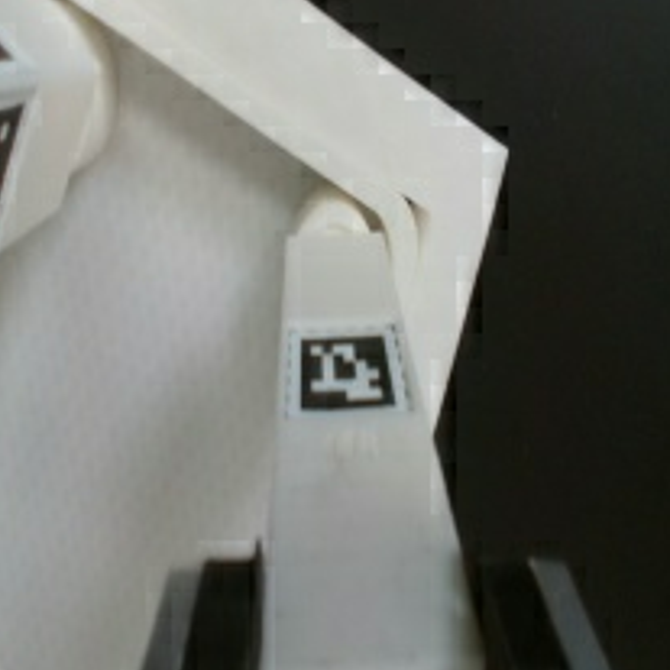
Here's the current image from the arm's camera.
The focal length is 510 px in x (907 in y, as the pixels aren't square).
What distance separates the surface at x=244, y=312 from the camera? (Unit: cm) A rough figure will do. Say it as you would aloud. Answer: twenty-one centimetres
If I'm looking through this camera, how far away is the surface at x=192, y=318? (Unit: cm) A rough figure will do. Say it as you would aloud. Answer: twenty-one centimetres
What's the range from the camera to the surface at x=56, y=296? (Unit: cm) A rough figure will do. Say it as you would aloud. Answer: twenty centimetres
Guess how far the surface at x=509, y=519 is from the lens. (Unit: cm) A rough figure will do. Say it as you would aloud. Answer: twenty-three centimetres
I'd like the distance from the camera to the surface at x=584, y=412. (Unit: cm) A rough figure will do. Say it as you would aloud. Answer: twenty-two centimetres
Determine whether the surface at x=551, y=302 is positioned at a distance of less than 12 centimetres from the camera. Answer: nope
